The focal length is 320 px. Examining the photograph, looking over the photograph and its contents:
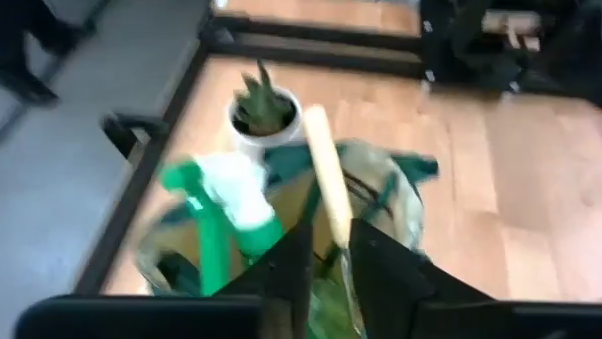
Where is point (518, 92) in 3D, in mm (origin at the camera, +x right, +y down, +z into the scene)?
(287, -102, 426)

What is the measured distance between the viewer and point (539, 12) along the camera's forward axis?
21.4 cm

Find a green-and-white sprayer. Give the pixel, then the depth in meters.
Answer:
[227, 202], 0.170 meters

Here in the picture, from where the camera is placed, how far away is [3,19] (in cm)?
130.0

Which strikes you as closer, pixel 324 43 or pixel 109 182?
pixel 324 43

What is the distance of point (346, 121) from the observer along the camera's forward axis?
0.40 metres

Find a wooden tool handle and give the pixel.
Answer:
[321,168]

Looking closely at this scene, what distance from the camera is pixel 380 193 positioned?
0.22m

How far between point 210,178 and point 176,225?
46 mm

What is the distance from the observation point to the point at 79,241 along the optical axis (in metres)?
1.14

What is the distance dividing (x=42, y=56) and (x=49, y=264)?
1.14 meters

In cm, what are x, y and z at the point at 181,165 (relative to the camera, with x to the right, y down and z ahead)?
(-5.3, -0.2, 14.3)

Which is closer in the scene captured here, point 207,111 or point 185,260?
point 185,260

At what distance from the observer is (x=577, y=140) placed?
389 mm

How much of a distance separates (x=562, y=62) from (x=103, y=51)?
76.59 inches

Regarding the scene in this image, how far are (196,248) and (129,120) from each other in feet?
0.79

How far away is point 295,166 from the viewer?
0.21m

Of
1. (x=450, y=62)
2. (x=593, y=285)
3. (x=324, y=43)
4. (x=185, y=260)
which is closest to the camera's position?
(x=185, y=260)

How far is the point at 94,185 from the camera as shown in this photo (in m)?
1.25
